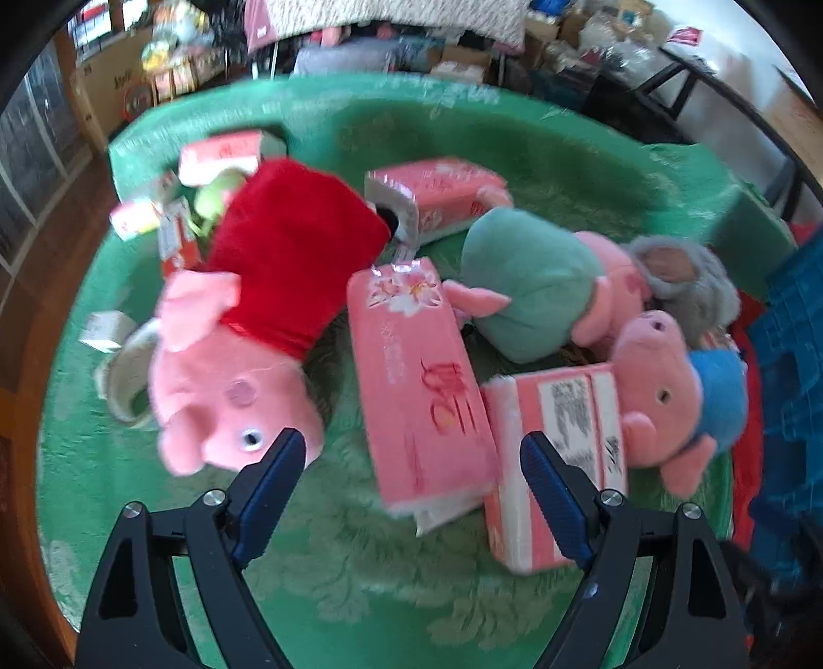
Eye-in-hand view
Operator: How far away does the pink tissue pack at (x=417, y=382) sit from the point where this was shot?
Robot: ~12.5 centimeters.
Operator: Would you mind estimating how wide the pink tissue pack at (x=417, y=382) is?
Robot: ~4.6 centimeters.
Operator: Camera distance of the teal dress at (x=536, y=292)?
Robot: ~17.4 centimeters.
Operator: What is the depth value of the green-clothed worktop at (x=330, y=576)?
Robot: ~16.0 centimeters.
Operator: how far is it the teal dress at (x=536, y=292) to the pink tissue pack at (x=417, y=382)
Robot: ~9.8 centimeters.
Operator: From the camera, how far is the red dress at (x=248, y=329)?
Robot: ~14.7 centimeters.
